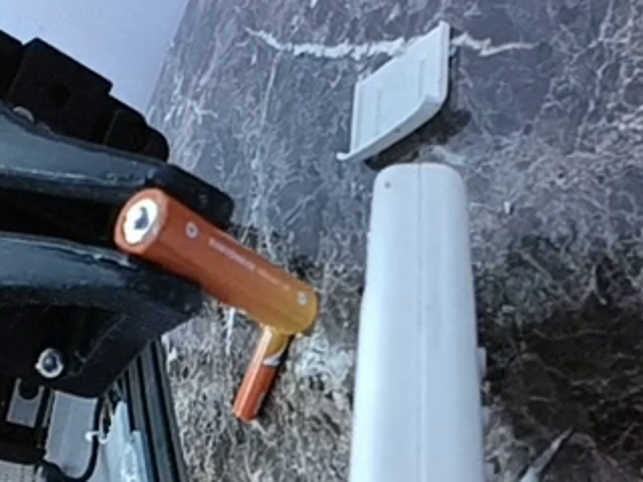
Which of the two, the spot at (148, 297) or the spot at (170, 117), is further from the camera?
spot at (170, 117)
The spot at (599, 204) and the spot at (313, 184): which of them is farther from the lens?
spot at (313, 184)
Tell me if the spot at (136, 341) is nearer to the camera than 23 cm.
yes
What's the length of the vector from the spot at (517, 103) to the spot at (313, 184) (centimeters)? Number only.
11.0
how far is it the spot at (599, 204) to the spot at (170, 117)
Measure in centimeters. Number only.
46.2
